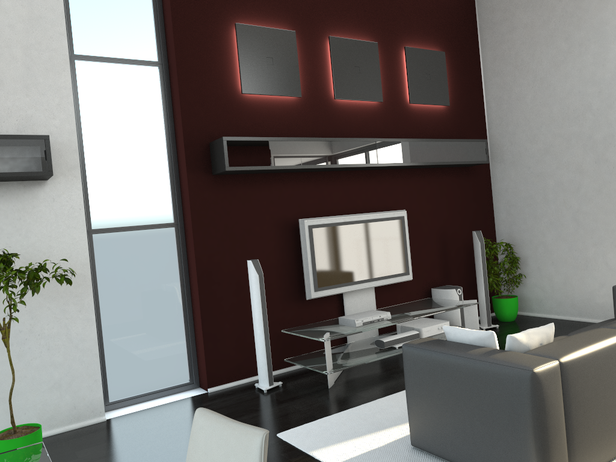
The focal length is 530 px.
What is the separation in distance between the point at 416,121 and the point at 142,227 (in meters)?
3.50

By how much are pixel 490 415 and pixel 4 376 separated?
3456 millimetres

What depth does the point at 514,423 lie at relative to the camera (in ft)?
8.56

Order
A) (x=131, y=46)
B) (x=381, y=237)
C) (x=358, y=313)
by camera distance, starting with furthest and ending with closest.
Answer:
(x=381, y=237)
(x=358, y=313)
(x=131, y=46)

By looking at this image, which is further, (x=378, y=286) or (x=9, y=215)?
(x=378, y=286)

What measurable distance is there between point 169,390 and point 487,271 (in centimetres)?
433

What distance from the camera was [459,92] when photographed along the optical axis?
6.88 m

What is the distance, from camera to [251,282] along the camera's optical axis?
4.79 meters

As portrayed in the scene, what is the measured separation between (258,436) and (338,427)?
2622 mm

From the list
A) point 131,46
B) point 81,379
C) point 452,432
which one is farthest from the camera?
point 131,46

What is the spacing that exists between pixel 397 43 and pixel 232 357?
160 inches

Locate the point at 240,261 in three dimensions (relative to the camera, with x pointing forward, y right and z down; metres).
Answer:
(5.10, -0.64, 0.30)

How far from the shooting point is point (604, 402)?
9.30 ft

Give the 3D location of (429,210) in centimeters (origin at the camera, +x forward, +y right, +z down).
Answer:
(651, 149, -25)

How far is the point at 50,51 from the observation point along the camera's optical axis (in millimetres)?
4258

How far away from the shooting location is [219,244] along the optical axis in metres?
4.99

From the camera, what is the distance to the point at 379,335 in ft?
19.3

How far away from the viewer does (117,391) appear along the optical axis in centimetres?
464

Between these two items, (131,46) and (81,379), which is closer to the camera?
(81,379)

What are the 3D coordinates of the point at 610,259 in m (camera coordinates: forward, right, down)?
(5.93, 3.37, 0.32)

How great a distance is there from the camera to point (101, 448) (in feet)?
12.4

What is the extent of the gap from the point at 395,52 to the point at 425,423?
179 inches

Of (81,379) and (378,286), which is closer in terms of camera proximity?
(81,379)
